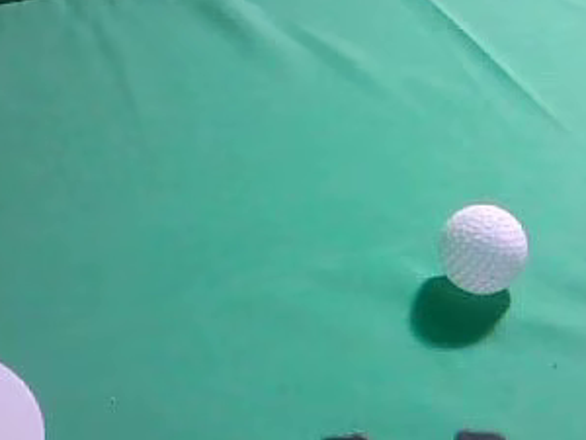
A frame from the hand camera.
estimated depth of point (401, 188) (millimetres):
496
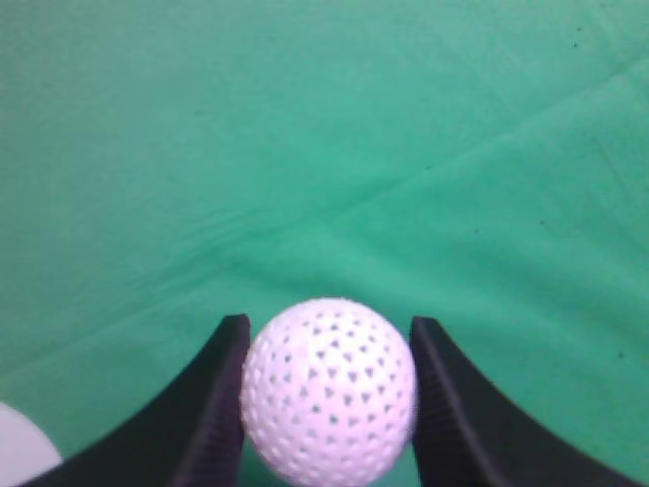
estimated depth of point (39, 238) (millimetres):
237
